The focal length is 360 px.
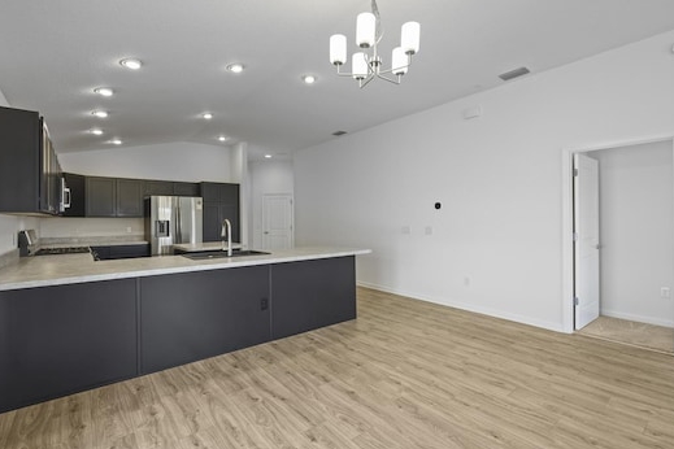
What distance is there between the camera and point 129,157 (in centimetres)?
686

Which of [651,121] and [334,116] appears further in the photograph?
[334,116]

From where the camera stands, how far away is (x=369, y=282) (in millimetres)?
6469

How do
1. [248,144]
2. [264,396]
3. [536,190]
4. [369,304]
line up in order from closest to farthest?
[264,396] → [536,190] → [369,304] → [248,144]

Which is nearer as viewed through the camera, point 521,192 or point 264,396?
point 264,396

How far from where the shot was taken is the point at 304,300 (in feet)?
13.1

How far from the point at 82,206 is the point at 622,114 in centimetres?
763

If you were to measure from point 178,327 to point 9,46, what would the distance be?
2.39 meters

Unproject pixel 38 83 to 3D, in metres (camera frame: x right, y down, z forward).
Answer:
(-2.66, -1.25, 3.20)

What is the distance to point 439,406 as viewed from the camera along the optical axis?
2410 millimetres

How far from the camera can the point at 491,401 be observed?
2.48 metres

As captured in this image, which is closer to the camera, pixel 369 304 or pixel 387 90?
pixel 387 90

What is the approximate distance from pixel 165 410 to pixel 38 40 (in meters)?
2.66

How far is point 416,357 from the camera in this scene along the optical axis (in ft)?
10.7

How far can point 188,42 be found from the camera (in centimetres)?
279

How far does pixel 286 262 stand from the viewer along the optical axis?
12.6ft

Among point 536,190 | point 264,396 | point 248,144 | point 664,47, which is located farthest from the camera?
point 248,144

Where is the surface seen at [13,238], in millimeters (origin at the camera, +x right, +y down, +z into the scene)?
(-3487, 148, 3870)

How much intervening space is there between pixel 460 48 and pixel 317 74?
1457mm

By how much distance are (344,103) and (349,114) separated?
558 mm

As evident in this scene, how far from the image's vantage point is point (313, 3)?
8.17ft

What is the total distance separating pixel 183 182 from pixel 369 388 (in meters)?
5.96

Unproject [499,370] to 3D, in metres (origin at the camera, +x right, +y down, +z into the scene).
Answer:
(1.36, 1.22, 2.97)
